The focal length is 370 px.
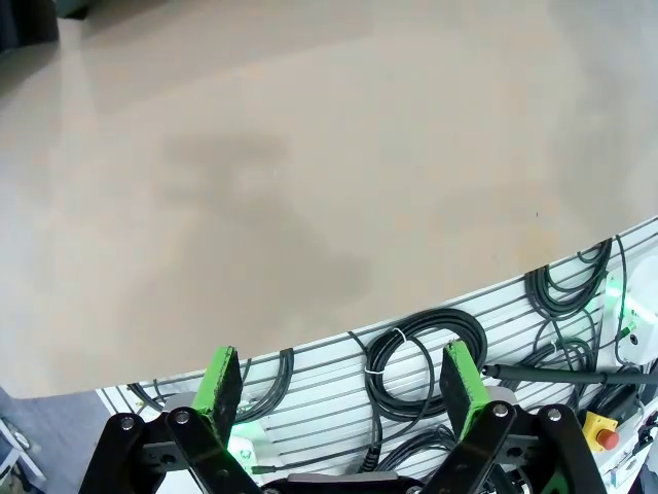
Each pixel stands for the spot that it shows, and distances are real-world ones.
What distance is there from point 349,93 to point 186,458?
24.6 cm

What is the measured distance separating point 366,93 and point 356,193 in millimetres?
76

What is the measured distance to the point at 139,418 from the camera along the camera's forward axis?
91 millimetres

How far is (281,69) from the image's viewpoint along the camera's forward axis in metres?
0.236

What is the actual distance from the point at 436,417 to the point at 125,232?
50.5 centimetres

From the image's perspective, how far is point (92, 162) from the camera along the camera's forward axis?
0.766ft

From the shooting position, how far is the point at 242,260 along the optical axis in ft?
0.903

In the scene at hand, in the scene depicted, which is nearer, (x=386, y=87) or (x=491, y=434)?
(x=491, y=434)

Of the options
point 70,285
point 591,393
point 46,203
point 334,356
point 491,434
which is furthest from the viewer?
point 591,393

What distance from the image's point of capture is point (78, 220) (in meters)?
0.245

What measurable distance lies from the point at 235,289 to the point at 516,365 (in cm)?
45.6

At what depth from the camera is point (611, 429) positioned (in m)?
0.550

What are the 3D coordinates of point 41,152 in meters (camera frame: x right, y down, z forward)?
(-0.237, -0.089, 0.222)

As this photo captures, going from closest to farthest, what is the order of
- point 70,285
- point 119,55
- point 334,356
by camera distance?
point 119,55 → point 70,285 → point 334,356

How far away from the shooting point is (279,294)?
288 millimetres

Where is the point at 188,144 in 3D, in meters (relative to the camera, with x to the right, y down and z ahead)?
(-0.105, -0.085, 0.243)

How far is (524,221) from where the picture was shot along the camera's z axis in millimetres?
301

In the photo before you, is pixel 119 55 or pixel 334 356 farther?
pixel 334 356

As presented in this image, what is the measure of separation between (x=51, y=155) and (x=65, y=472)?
1.982 metres

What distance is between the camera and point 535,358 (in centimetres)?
52.6

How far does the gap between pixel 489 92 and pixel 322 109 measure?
0.138 meters

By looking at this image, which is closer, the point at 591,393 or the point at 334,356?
the point at 334,356

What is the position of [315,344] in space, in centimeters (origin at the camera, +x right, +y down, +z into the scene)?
(-2.6, 10.4, 46.8)
